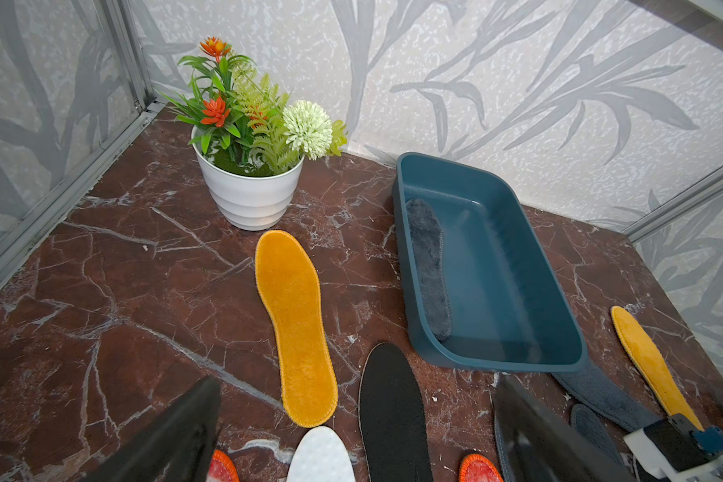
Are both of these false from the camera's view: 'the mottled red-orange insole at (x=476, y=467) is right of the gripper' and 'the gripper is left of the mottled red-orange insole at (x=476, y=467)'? no
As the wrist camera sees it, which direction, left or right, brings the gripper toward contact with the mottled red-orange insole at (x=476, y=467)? right
